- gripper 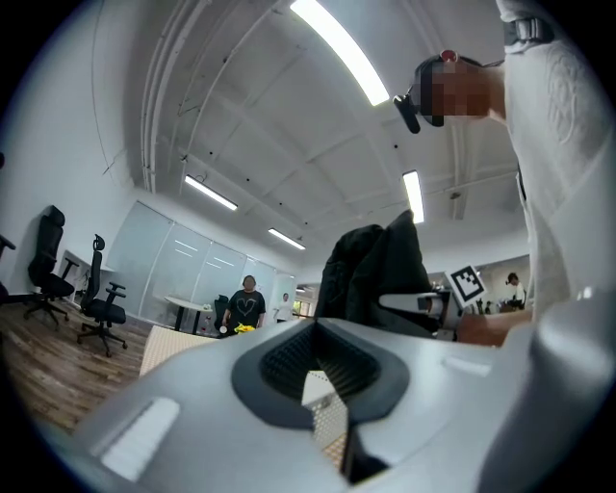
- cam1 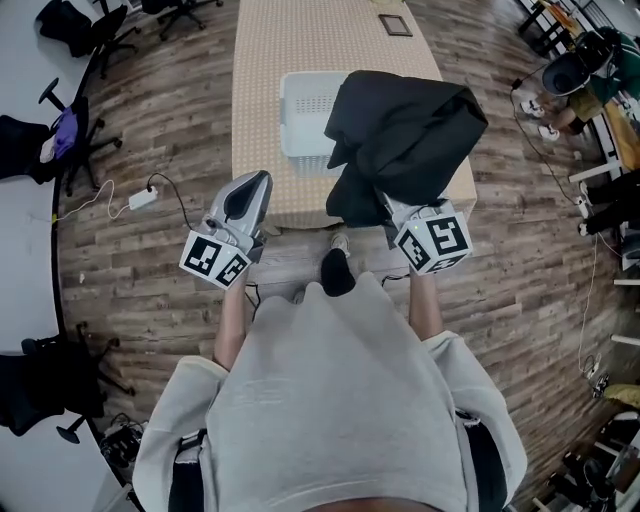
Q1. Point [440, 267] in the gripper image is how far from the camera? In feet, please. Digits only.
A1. 9.2

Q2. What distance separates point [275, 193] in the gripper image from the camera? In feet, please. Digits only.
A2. 11.7

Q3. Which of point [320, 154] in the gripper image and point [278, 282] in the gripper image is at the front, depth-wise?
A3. point [320, 154] in the gripper image

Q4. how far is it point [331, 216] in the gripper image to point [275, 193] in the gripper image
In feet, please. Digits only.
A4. 5.5

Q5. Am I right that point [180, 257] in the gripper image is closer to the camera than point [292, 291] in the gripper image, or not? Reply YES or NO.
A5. YES

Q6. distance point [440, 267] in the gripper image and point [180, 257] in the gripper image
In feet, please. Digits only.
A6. 20.2

